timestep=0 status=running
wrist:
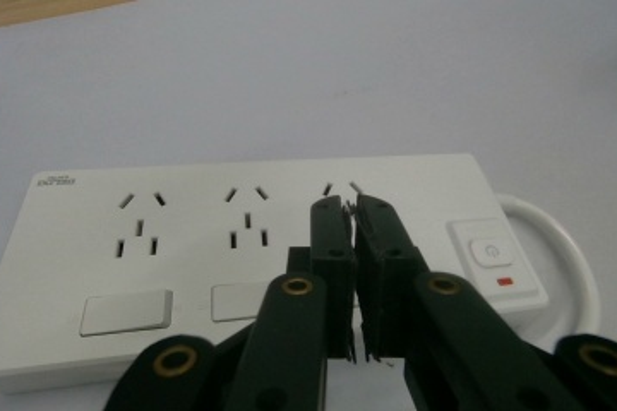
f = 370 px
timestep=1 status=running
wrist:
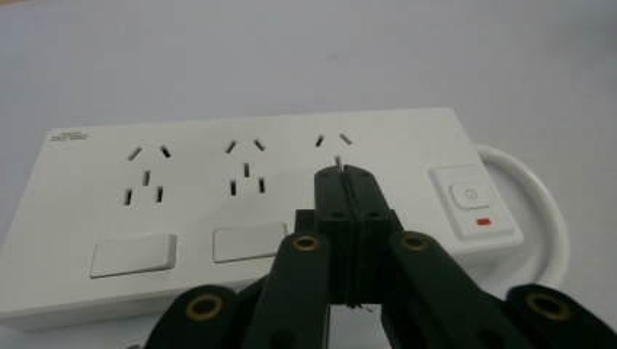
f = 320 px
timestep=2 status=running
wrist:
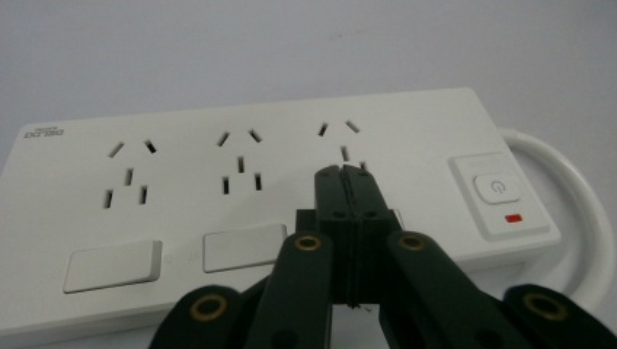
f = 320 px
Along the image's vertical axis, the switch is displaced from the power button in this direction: down.
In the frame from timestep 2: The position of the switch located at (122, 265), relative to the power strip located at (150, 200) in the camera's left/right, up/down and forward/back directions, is 0.002 m left, 0.021 m down and 0.015 m back.
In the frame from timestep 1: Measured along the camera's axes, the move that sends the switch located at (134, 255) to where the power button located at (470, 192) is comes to 0.143 m right, 0.022 m up and 0.029 m forward.
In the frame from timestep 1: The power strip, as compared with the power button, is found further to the left in the image.
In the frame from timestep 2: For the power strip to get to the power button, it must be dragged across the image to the right.
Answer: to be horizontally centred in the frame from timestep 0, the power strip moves right.
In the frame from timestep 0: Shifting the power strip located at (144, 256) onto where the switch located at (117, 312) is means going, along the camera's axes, 0.003 m left, 0.018 m down and 0.015 m back.
